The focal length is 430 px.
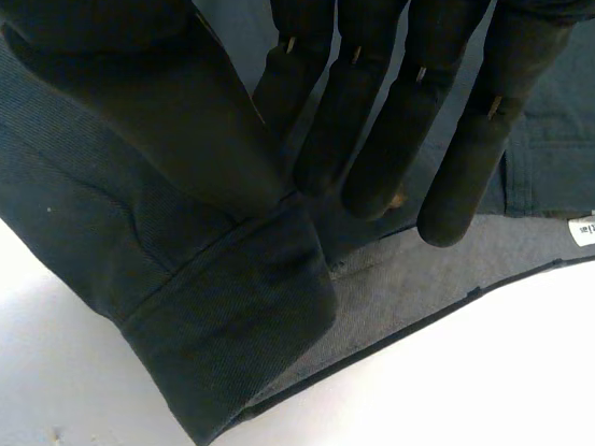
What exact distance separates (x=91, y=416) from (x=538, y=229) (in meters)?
0.23

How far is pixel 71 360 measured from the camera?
139 millimetres

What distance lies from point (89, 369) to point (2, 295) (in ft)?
0.12

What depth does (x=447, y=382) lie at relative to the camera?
0.19 m

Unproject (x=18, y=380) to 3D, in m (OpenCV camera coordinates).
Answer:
(-0.087, 0.050, 0.134)

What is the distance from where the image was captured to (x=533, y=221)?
0.769 feet

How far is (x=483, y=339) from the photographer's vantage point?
197 mm

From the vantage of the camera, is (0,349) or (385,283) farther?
(385,283)

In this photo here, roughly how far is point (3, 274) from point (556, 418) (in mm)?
242

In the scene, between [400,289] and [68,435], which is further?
[400,289]

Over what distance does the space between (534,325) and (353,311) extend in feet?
0.33

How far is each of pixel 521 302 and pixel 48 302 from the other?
0.688ft

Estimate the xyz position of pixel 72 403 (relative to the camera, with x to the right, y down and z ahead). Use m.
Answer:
(-0.072, 0.058, 0.136)

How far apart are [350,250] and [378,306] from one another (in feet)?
0.09

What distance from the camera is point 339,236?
19.0cm

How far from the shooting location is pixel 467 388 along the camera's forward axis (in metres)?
0.19

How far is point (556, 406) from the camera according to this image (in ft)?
0.65

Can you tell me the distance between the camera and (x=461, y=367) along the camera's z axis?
190mm

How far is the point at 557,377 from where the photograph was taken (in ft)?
0.67

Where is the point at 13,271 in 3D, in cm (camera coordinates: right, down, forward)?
(-9.5, 1.6, 14.3)

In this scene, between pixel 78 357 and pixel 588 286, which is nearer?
pixel 78 357
